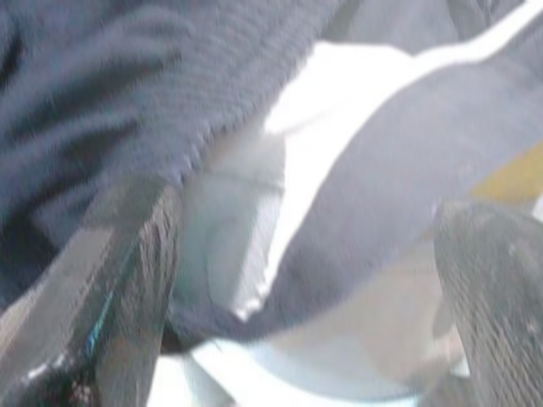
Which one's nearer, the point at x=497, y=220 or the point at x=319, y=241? The point at x=497, y=220
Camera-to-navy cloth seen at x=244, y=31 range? 15.2 cm
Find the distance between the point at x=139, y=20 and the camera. 15.6 cm
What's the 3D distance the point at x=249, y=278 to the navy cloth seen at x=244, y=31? 7.0 cm
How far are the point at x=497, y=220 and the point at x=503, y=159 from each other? 6.7 cm
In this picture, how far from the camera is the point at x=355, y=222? 13.5 cm
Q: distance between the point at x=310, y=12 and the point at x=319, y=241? 7.1 cm
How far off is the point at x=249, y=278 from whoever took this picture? 13.9 cm
